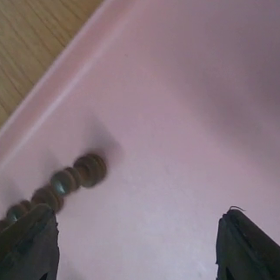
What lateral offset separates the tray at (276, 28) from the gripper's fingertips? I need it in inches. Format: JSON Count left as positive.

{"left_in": -1.9}

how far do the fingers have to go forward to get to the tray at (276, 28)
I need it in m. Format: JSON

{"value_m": 0.054}

